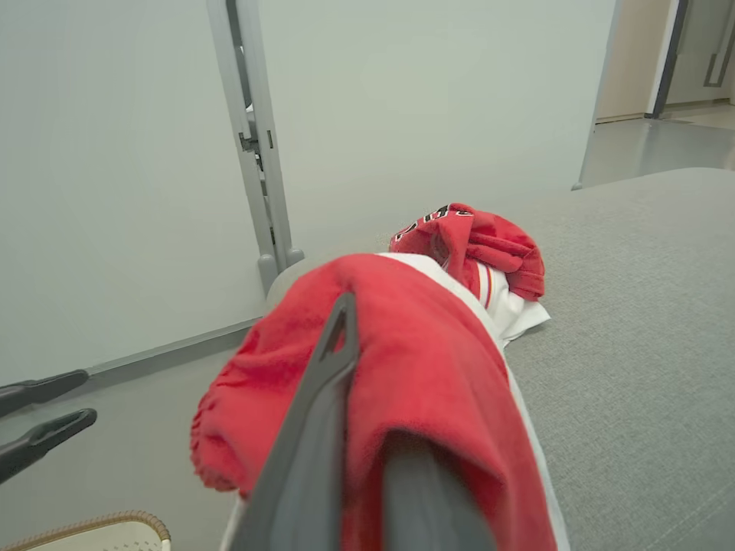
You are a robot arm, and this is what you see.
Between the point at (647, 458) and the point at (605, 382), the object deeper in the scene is the point at (605, 382).
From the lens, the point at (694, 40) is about 3010 mm away.
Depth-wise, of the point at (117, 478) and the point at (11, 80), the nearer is the point at (11, 80).
